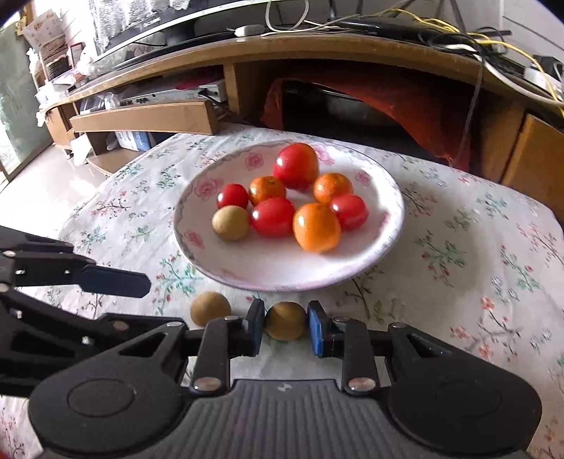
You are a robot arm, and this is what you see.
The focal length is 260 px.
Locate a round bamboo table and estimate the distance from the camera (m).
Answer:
No round bamboo table in view, so I can't say.
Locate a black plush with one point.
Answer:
The camera can't see the black plush from here.
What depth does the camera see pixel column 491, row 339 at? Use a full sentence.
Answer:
The distance from the camera to pixel column 491, row 339 is 0.13 m.
